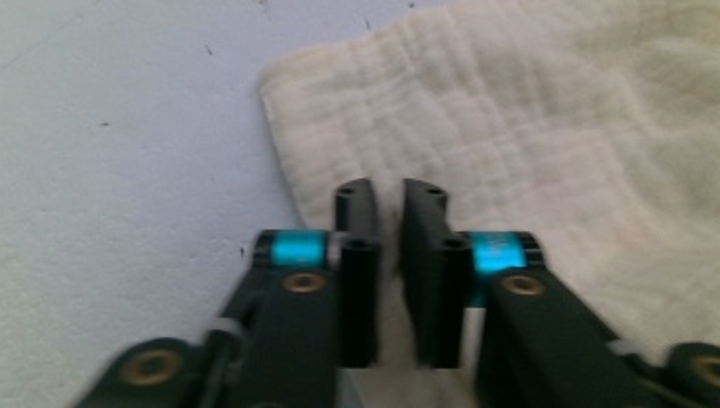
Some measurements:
1. At what distance from the camera does the spot at (167, 177) appear?
1. 0.12 metres 2. 0.21 metres
1
2. Of the two, the spot at (165, 193) and the spot at (405, 356), which is closest to the camera?
1. the spot at (165, 193) 2. the spot at (405, 356)
2
3. Depth comparison between the spot at (666, 320) and the spot at (275, 124): which is farther?
1. the spot at (275, 124) 2. the spot at (666, 320)
1
4. Which is further off, the spot at (352, 403) or the spot at (542, 79)?
1. the spot at (352, 403) 2. the spot at (542, 79)
2
5. I need the actual distance from the spot at (666, 320) to the spot at (167, 177), not the on-screen one.
1. 0.06 metres 2. 0.13 metres
2
